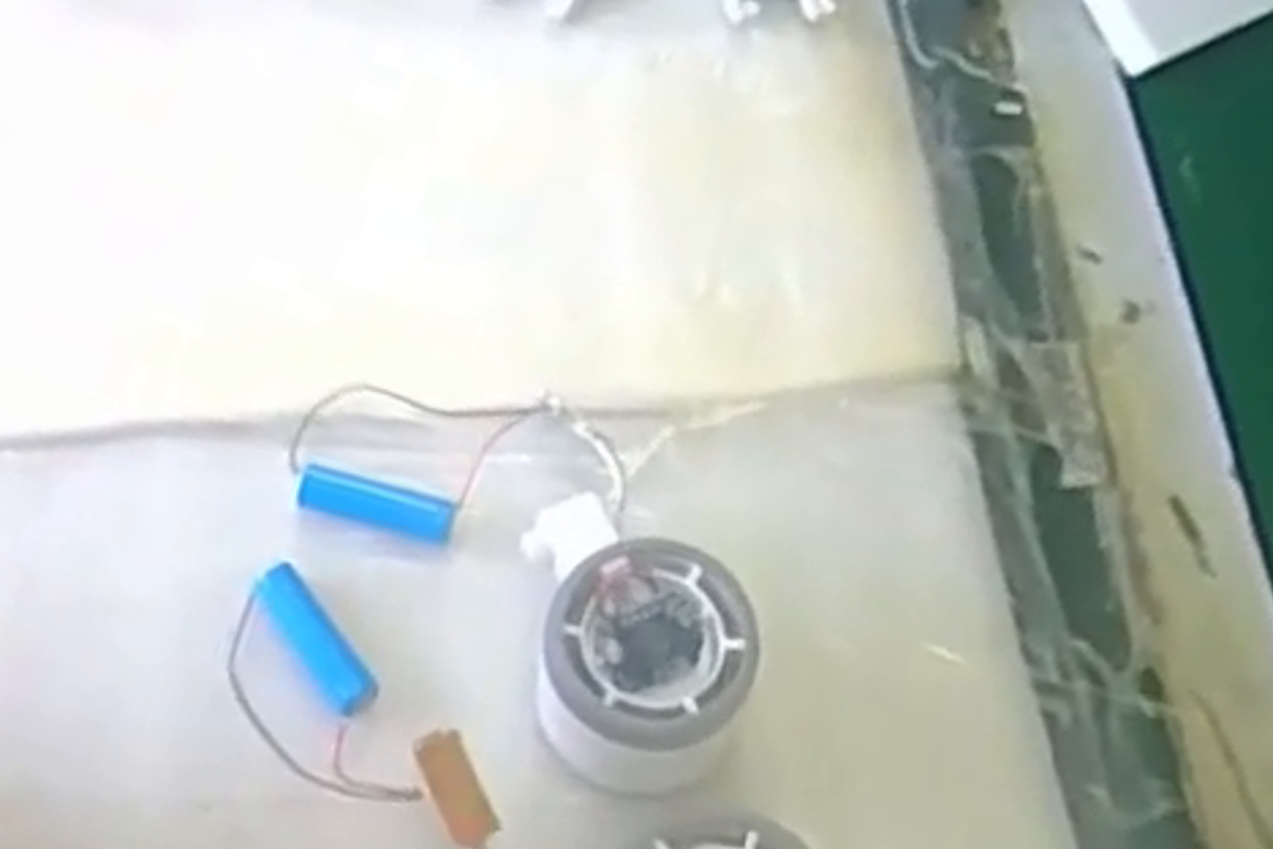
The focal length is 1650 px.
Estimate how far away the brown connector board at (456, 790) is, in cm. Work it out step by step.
Edge pixels: (428, 733), (483, 848)
Real span ≈ 3.6 cm
Span in the image = √((483 - 428)² + (848 - 733)²) = 127 px
Depth = focal length × real span / span in the image = 1650 × 3.6 / 127 = 46.8 cm
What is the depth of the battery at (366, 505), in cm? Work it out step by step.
Edge pixels: (297, 483), (455, 526)
Real span ≈ 5.1 cm
Span in the image = √((455 - 297)² + (526 - 483)²) = 164 px
Depth = focal length × real span / span in the image = 1650 × 5.1 / 164 = 51.3 cm
